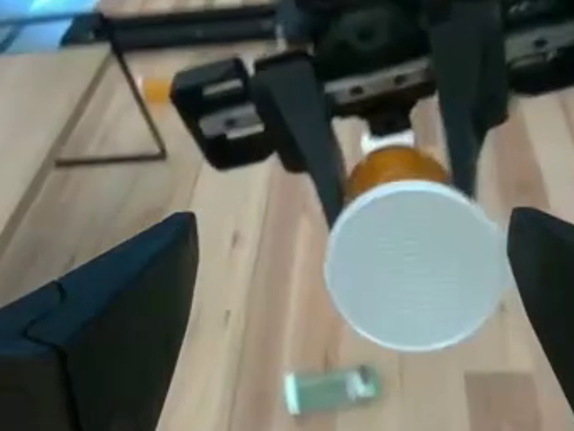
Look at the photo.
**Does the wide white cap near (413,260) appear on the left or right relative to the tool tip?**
Right for the wide white cap near (413,260).

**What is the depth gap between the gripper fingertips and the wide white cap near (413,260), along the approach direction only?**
About 22 mm, forward only.

